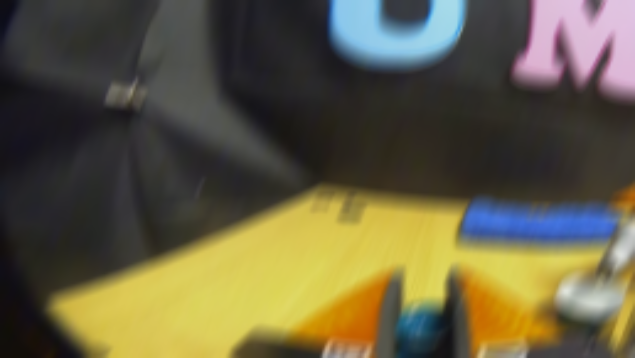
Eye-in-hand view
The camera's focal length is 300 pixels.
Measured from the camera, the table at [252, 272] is 0.355 m away.
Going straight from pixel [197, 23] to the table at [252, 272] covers 0.629 m.
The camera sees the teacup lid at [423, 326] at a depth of 0.103 m.
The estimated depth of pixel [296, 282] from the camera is 0.340 m.
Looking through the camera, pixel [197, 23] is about 0.600 m away.
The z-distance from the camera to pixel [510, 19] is 0.438 m.
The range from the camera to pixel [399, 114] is 0.611 m.
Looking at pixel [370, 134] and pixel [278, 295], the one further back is pixel [370, 134].
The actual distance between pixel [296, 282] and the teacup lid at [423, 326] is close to 0.256 m.
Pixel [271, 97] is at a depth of 0.681 m.
